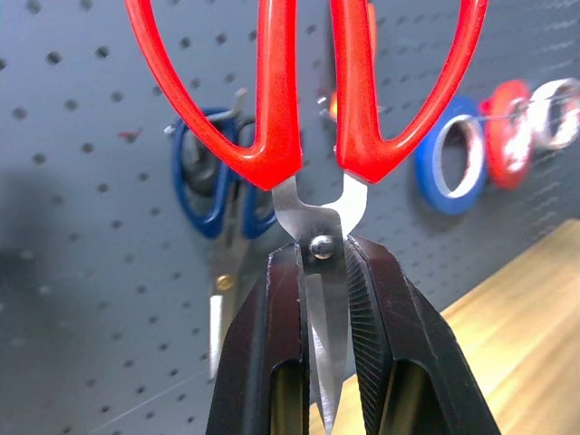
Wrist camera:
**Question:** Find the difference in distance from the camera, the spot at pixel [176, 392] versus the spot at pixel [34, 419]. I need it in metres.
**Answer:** 0.050m

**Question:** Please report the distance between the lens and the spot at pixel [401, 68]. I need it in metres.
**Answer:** 0.327m

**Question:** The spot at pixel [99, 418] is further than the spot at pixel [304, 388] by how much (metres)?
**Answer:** 0.189m

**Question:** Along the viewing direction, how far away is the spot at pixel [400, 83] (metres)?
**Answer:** 0.329m

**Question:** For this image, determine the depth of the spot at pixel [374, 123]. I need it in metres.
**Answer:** 0.091m

